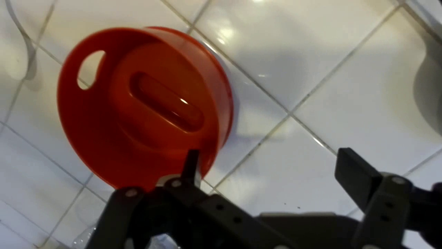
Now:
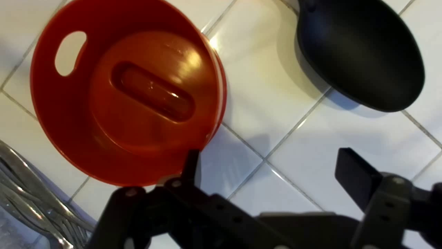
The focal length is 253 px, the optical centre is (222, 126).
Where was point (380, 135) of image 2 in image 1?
out of view
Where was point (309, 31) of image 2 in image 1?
out of view
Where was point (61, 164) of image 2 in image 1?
hidden
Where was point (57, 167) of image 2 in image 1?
hidden
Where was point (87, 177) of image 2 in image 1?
hidden
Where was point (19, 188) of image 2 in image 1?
hidden
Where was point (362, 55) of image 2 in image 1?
out of view
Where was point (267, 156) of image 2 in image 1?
hidden
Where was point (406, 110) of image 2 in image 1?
out of view
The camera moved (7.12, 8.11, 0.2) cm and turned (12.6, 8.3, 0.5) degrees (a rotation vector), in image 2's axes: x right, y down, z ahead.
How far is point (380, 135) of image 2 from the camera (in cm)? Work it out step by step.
In image 1: out of view, so can't triangulate
Depth ≈ 22.3 cm
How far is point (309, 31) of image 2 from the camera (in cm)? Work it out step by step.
In image 1: out of view, so can't triangulate
Depth ≈ 19.5 cm
